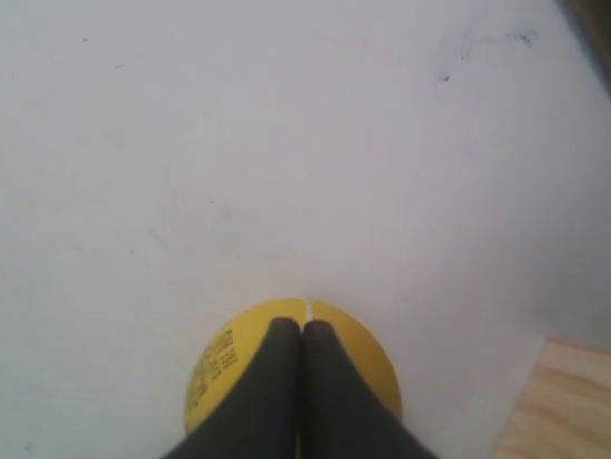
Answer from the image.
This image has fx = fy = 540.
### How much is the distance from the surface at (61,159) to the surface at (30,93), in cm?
approximately 2 cm

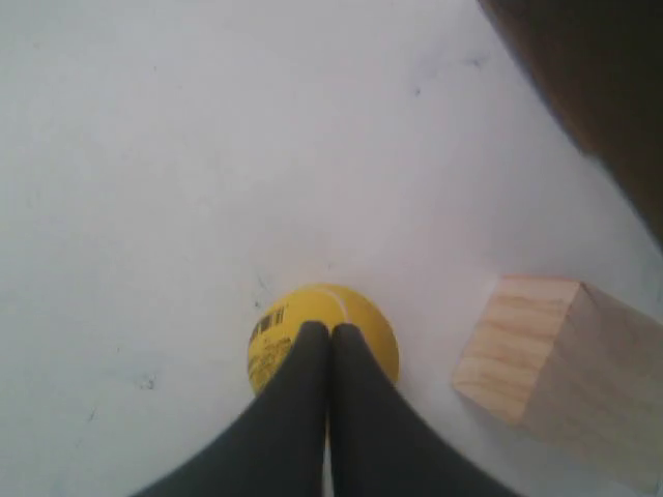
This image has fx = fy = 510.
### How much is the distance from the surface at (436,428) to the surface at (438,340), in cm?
approximately 4 cm

